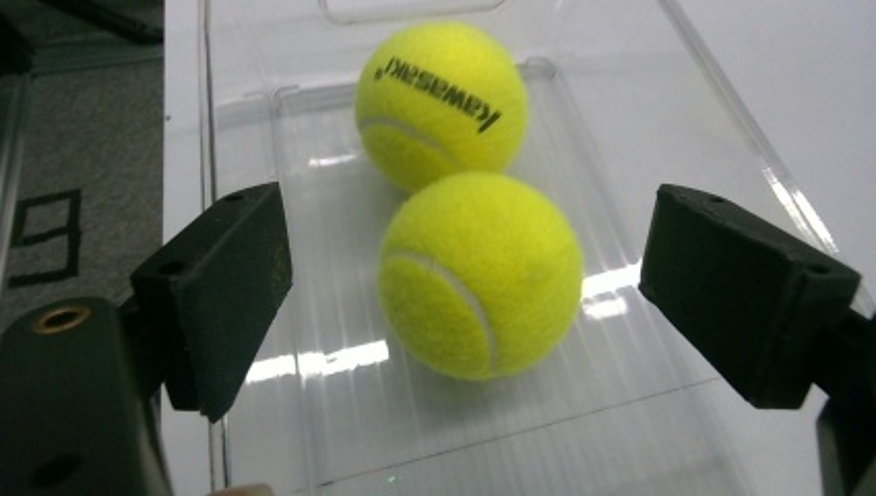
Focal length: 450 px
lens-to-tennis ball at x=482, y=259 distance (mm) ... 131
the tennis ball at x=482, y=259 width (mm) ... 65
